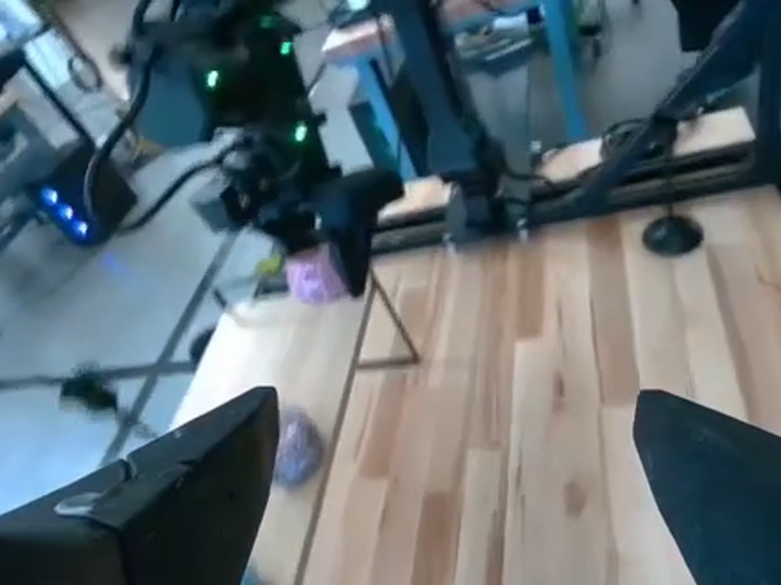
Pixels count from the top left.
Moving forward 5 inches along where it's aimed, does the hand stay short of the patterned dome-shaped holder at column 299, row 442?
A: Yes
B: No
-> A
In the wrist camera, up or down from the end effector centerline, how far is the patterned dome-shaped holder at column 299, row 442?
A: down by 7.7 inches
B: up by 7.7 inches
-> A
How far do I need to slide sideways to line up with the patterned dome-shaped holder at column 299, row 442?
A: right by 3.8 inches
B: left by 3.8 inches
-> B
